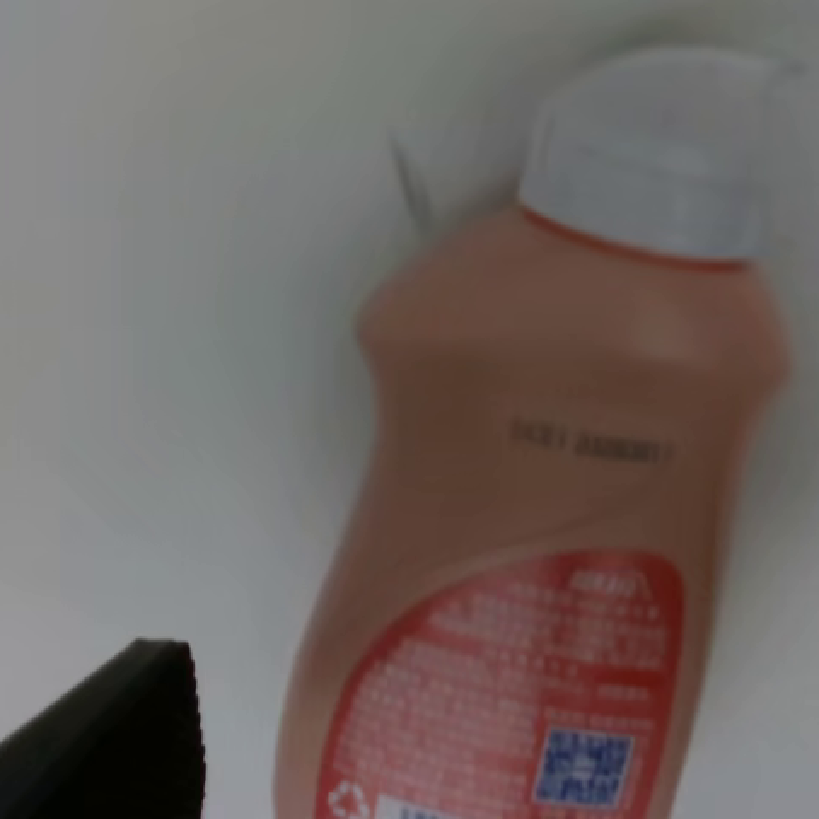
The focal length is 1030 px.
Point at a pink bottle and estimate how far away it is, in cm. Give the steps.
Position in the image: (577, 359)
Edges: (379, 411), (736, 481)
Span in pixels = √((736 − 379)² + (481 − 411)²) = 364 px
Physical span ≈ 4.4 cm
Depth = focal length × physical span / span in pixels = 1030 × 4.4 / 364 = 12.5 cm
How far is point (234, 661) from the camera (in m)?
0.17
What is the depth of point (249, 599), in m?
0.16
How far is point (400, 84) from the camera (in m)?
0.14
